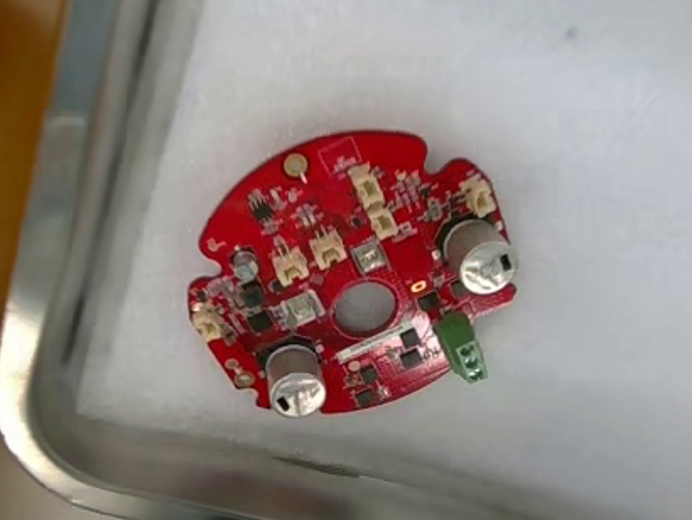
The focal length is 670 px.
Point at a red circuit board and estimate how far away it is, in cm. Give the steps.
Position in the image: (308, 225)
Edges: (192, 323), (501, 220)
Apparent span = √((501 - 192)² + (323 - 220)²) = 326 px
Actual span ≈ 9.1 cm
Distance = focal length · actual span / apparent span = 670 · 9.1 / 326 = 18.7 cm
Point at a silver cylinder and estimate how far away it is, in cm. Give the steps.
Position in the image: (294, 382)
Edges: (290, 345), (300, 416)
Apparent span = √((300 - 290)² + (416 - 345)²) = 72 px
Actual span ≈ 2.1 cm
Distance = focal length · actual span / apparent span = 670 · 2.1 / 72 = 19.5 cm
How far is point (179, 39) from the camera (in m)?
0.171
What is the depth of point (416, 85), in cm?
18.0
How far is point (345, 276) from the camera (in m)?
0.186
